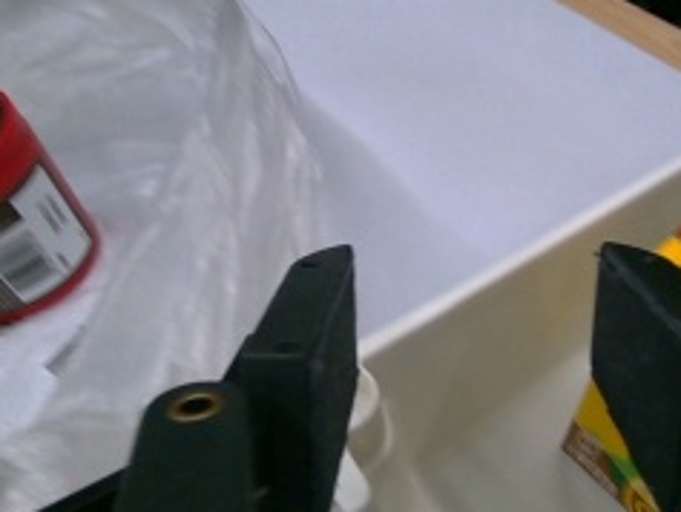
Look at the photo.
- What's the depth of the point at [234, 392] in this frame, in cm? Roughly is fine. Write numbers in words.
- seven centimetres
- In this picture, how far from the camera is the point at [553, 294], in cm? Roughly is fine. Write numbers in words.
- eighteen centimetres
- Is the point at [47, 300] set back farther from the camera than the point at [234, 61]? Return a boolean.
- true
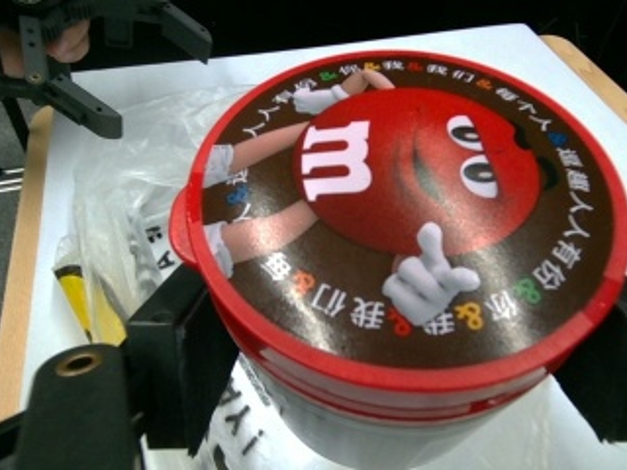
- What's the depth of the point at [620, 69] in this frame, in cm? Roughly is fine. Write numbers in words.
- one hundred twenty-eight centimetres
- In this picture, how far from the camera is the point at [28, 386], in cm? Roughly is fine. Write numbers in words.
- twenty-five centimetres
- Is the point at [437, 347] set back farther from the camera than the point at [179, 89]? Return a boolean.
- false
